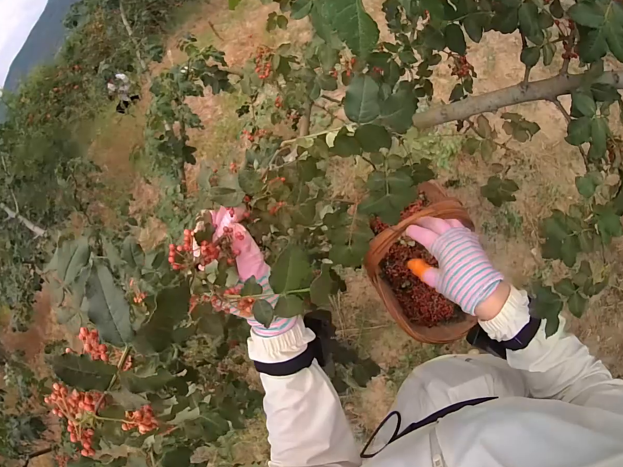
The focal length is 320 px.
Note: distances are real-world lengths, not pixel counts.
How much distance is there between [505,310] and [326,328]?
0.212 metres

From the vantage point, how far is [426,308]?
2.517ft

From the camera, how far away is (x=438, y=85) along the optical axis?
40.7 centimetres

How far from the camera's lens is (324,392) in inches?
13.28

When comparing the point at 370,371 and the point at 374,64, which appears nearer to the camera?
the point at 374,64

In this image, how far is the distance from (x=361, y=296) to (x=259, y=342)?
130.0 cm

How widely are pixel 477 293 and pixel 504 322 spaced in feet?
0.161

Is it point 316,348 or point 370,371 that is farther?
point 370,371

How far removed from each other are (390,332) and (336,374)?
108.3 cm

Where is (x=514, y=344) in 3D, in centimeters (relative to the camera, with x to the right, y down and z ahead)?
(24.0, 13.5, 30.7)

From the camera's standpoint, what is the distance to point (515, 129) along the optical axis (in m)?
0.340

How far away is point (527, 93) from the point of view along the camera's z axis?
0.835 feet

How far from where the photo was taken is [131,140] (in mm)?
4177

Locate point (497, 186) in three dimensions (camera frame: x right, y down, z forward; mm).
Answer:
(256, -59, 383)

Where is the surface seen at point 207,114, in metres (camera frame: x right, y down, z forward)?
(-1.242, -1.422, 3.509)

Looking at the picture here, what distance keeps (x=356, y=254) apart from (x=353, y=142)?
0.186 meters

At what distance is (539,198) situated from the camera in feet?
4.408

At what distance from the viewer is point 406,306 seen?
2.741 feet

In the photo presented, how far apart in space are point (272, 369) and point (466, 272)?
0.793ft

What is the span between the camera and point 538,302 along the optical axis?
25.9 centimetres
